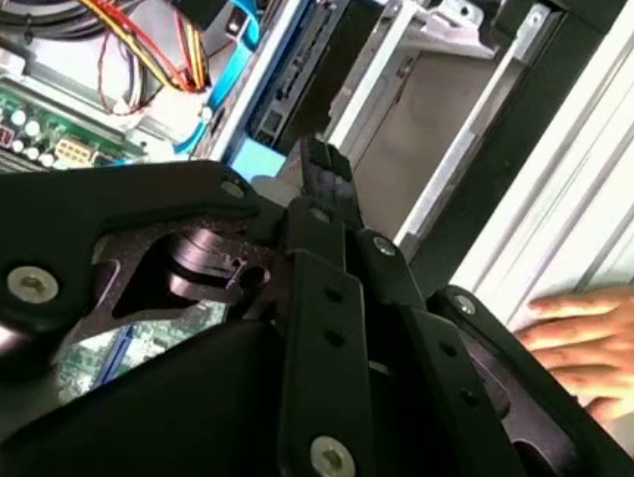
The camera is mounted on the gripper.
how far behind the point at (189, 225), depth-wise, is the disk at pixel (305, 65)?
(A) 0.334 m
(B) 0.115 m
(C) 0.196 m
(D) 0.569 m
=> B
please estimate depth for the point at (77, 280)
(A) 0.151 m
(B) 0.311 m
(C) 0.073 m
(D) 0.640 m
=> C
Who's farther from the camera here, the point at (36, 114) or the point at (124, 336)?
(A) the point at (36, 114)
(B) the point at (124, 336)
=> B
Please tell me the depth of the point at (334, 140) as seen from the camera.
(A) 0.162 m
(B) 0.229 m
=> B
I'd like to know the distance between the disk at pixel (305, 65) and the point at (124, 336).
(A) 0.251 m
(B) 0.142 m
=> A
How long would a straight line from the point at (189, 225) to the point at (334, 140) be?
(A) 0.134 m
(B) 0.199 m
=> A
